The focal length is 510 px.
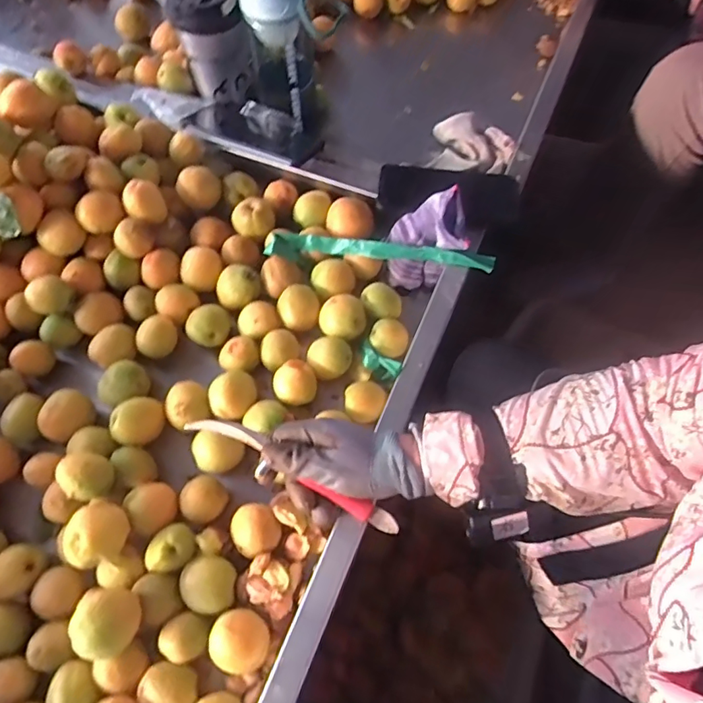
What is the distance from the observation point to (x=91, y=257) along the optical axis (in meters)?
0.62

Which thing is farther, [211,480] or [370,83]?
[370,83]

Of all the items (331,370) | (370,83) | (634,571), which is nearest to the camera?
(634,571)

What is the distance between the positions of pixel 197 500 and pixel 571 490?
330 mm

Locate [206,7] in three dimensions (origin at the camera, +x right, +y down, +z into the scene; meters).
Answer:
(-0.161, -0.383, 0.571)

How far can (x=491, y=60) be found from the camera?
874 millimetres

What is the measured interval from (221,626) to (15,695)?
0.18 metres

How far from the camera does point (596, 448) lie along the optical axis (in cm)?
38.1

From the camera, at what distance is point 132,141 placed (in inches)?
24.26

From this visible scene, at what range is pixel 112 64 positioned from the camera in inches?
28.61

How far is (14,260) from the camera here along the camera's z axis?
24.30 inches

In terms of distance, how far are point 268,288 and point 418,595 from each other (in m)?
0.47

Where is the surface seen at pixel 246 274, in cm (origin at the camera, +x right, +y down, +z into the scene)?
(-12.1, -8.9, 58.9)

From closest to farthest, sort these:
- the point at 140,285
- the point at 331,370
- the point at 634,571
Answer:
the point at 634,571 < the point at 331,370 < the point at 140,285

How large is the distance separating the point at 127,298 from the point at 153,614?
0.33 metres

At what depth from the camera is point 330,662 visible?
0.67 metres

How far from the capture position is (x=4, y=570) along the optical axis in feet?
1.50

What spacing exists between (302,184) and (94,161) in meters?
0.24

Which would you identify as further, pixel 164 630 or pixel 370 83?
pixel 370 83

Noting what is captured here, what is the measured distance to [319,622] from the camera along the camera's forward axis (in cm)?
42.9

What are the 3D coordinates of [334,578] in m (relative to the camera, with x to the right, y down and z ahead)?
(-0.015, 0.197, 0.445)

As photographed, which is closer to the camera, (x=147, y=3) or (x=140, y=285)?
(x=140, y=285)

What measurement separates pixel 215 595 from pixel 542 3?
1.05m
